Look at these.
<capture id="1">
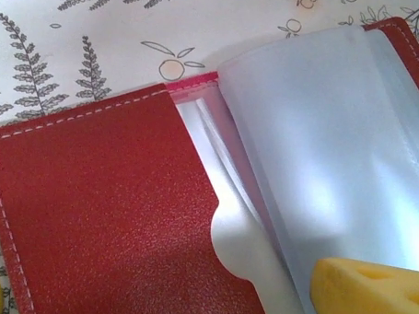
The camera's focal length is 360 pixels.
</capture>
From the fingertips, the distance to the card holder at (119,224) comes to 1.8 centimeters.
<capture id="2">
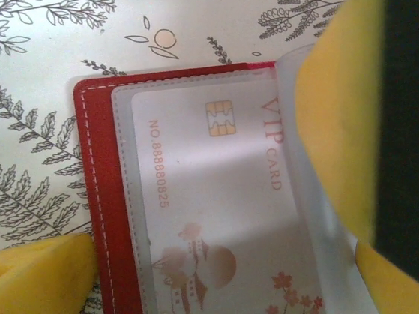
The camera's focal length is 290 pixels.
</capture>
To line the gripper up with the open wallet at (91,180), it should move 4.5 centimeters to the left and 1.9 centimeters up.
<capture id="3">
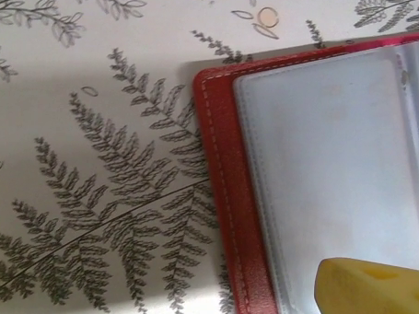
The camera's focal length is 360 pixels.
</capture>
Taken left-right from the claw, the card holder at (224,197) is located 2.0 centimeters to the right.
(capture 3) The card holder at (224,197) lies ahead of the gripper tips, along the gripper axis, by 3.3 centimeters.
